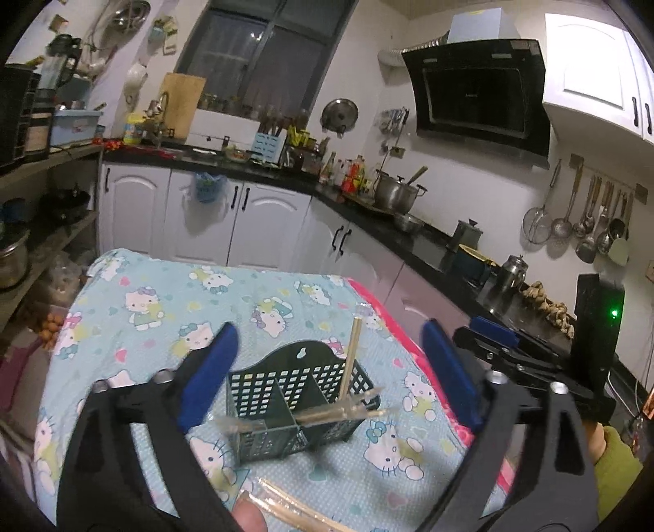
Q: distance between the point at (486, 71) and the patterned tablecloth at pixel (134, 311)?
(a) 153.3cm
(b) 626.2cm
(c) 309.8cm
(a)
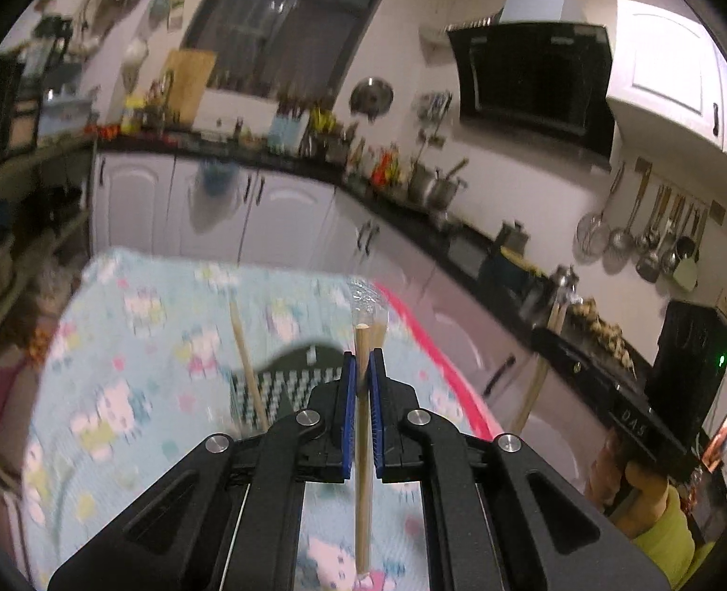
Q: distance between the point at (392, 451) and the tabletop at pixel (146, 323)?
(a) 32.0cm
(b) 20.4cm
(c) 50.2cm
(c)
